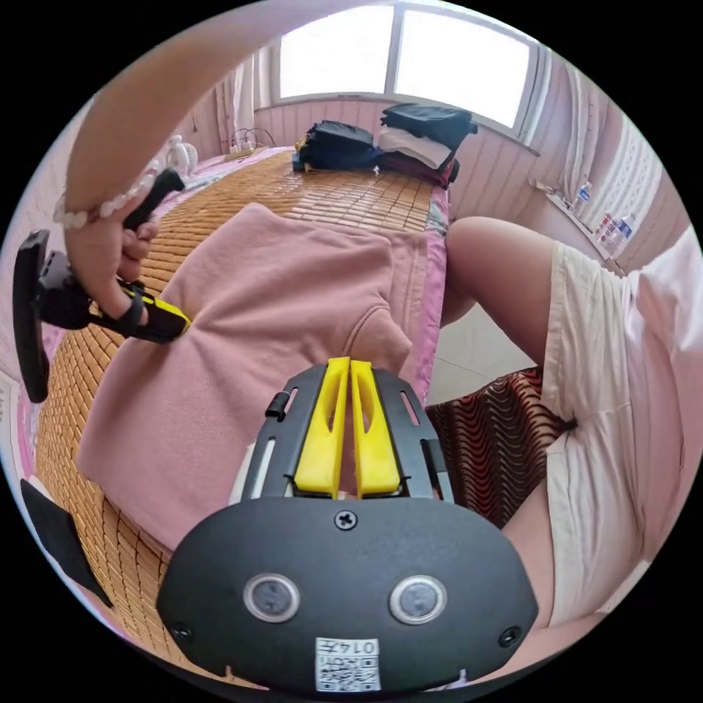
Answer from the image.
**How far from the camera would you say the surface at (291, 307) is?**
Estimated at 29.3 centimeters.

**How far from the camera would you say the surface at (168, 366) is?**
Estimated at 23.6 centimeters.

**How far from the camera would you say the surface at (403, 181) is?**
Estimated at 65.0 centimeters.

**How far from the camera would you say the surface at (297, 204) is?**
Estimated at 48.7 centimeters.

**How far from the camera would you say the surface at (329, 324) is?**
Estimated at 27.5 centimeters.

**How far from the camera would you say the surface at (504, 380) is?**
Estimated at 33.3 centimeters.

